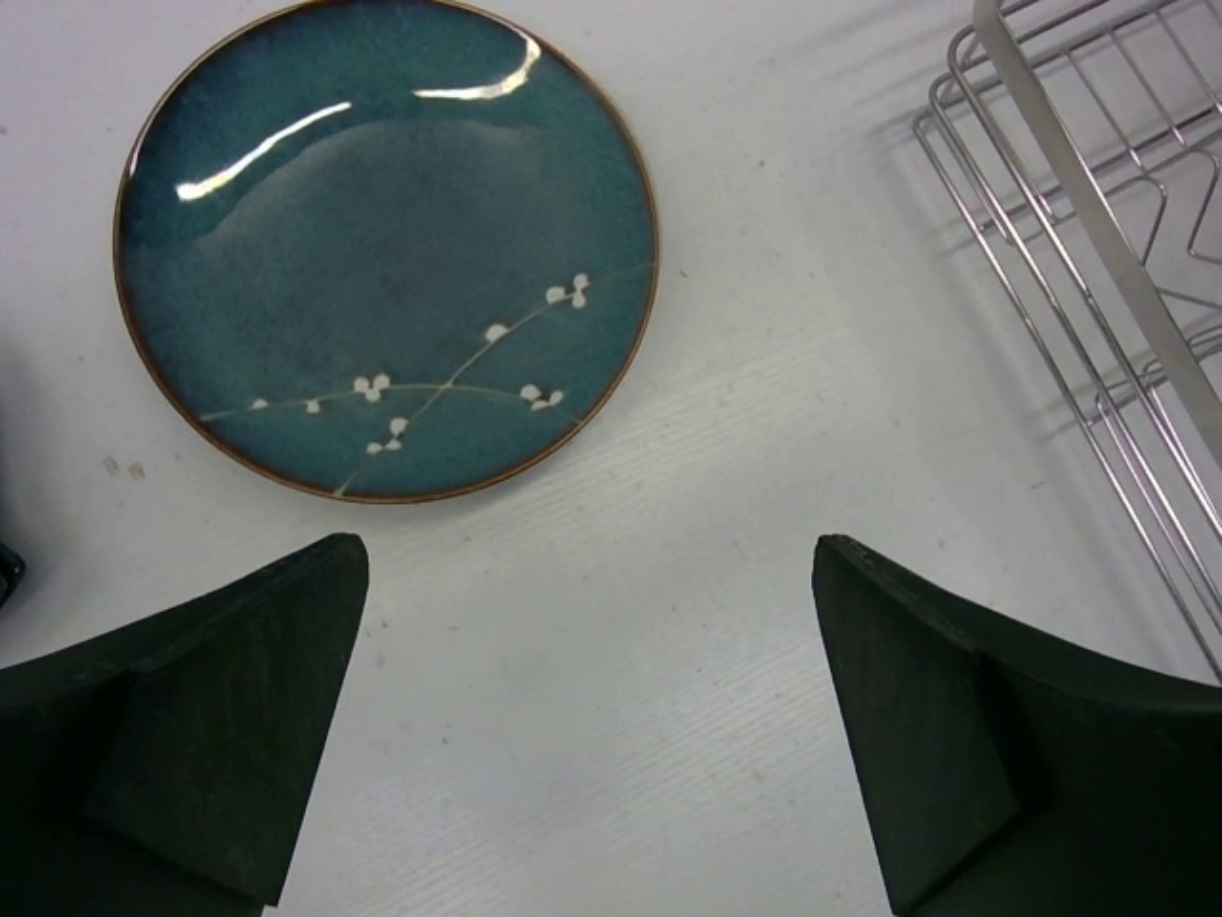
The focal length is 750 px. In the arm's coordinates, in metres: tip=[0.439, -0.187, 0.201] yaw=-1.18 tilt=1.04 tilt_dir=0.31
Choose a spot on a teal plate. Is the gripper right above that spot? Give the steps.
Teal plate: pixel (388, 228)
Spot straight below the gripper: (552, 567)
Error right in the image: about -0.075 m
Error up in the image: about 0.151 m
Image right, in the arm's axes = (cos(yaw), sin(yaw)) = (cos(-1.18), sin(-1.18)) = (0.381, -0.925)
Image up, in the arm's axes = (-sin(yaw), cos(yaw)) = (0.925, 0.381)
Move = error right * image right + error up * image up = -0.075 * (0.381, -0.925) + 0.151 * (0.925, 0.381) = (0.111, 0.127) m
New position = tip + move = (0.439, -0.187) + (0.111, 0.127) = (0.550, -0.060) m
Length of the move = sqrt(0.111^2 + 0.127^2) = 0.169 m
Lined up (within 0.02 m)? 0.169 >= 0.02, so no
